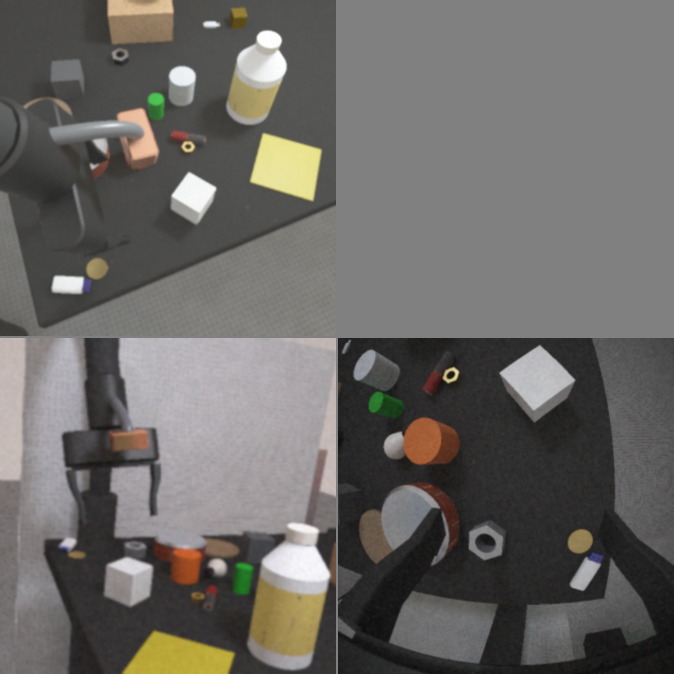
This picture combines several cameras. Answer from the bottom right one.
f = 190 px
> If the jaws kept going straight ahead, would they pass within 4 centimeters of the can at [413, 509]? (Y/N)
N
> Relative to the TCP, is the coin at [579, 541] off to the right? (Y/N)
Y
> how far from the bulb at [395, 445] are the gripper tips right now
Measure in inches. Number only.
5.9
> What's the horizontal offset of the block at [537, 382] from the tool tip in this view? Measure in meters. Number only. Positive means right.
0.011
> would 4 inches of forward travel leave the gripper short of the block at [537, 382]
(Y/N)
N
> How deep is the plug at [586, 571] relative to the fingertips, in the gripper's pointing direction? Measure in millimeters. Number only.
27
